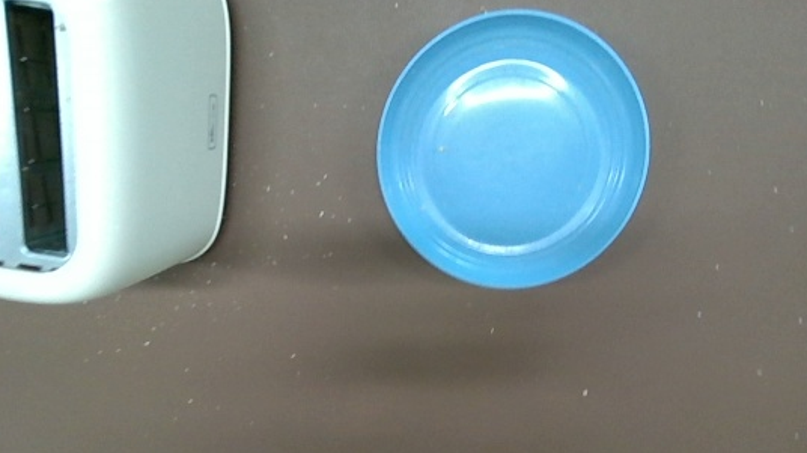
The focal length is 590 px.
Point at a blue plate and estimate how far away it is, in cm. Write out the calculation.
Location: (515, 140)
Edges: (512, 11), (512, 286)
Apparent size = 286 − 11 = 275 px
Actual size ≈ 19.6 cm
Depth = focal length × actual size / apparent size = 590 × 19.6 / 275 = 42.1 cm
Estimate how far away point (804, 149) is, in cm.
43.8
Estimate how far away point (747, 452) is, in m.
0.518
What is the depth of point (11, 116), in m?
0.305
